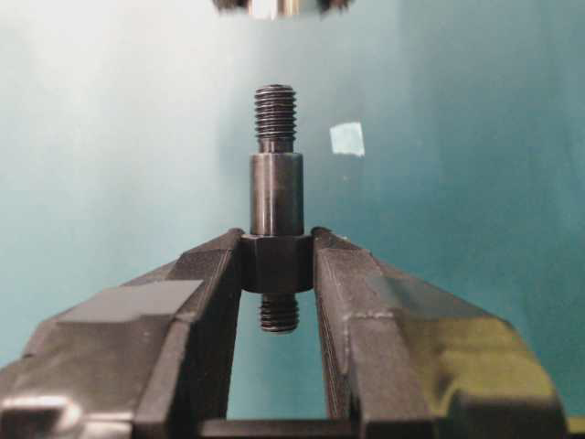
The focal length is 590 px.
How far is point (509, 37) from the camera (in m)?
0.19
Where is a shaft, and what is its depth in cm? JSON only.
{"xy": [275, 196], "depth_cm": 14.6}
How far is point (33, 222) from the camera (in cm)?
19.8
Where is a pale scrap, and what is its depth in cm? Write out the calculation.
Location: (347, 138)
Edges: (344, 123), (348, 155)
Size in pixels = sqrt((348 - 344)^2 + (155 - 123)^2) = 32 px
True size ≈ 1.1 cm
Distance = focal length * true size / size in pixels = 590 * 1.1 / 32 = 20.3 cm
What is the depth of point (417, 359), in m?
0.07
